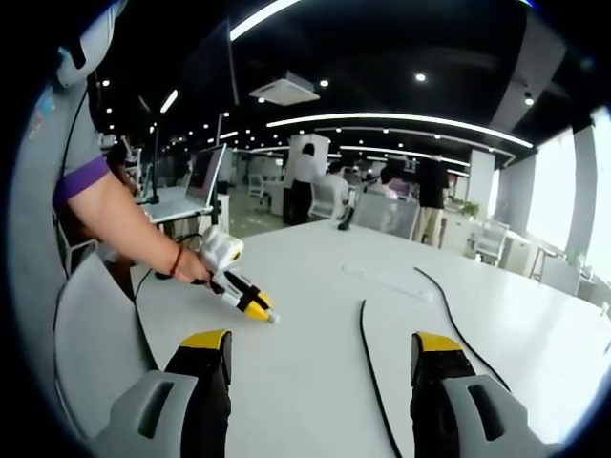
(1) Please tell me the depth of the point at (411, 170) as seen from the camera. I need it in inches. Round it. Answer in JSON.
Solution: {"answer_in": 120}
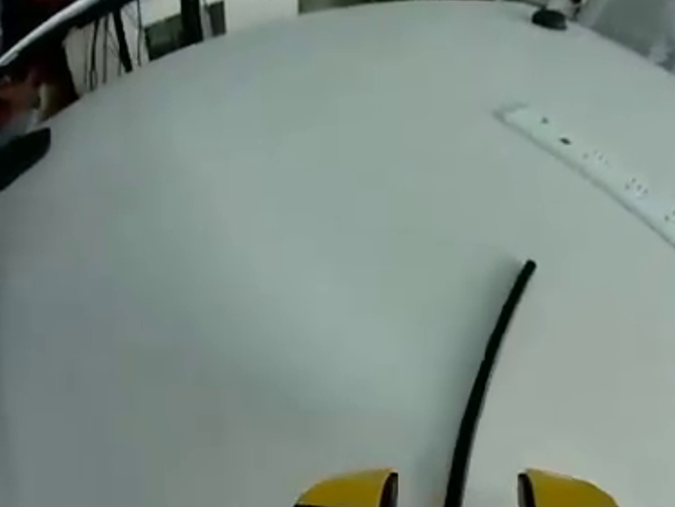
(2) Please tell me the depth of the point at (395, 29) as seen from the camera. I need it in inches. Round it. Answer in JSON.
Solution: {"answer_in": 19}
